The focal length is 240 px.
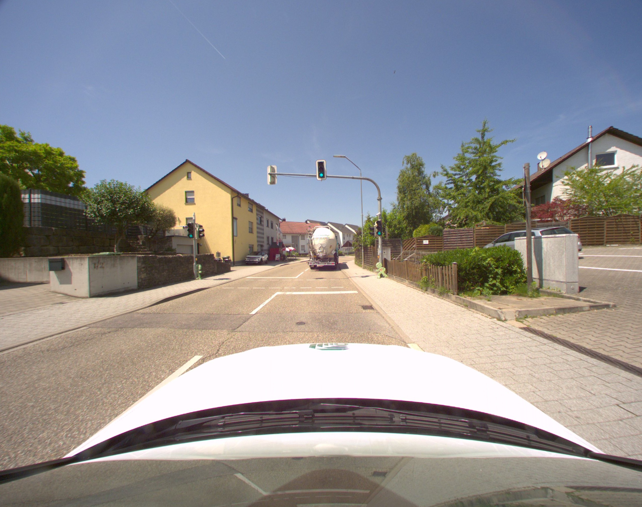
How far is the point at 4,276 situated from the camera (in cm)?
931

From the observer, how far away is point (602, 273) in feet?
23.0

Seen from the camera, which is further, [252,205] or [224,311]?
[252,205]

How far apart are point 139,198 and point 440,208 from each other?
23.4m

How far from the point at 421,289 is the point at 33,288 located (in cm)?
1316

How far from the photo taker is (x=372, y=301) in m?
7.35

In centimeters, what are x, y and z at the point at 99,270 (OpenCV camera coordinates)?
(-743, 59, 791)

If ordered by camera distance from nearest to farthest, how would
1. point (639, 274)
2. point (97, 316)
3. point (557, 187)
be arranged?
point (97, 316) → point (639, 274) → point (557, 187)

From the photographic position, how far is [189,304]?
24.3 ft

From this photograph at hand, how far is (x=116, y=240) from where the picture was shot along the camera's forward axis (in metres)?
12.3

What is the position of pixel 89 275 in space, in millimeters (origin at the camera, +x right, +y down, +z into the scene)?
(-7450, 717, 7584)

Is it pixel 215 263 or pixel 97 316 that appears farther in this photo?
pixel 215 263

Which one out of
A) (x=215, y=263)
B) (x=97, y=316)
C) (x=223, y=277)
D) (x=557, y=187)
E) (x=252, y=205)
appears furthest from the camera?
(x=252, y=205)

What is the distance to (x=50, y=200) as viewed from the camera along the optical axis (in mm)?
11404

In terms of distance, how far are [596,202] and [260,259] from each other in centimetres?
2743

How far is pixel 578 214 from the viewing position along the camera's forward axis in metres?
16.8

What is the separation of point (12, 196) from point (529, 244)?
60.5 ft

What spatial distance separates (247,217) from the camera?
29226mm

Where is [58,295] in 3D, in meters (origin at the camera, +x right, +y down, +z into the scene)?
(-8.26, 1.33, 7.43)

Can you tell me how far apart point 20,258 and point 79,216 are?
3.39 m

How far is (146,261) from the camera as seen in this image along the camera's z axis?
33.0 ft

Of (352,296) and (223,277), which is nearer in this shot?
(352,296)

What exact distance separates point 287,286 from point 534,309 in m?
8.98
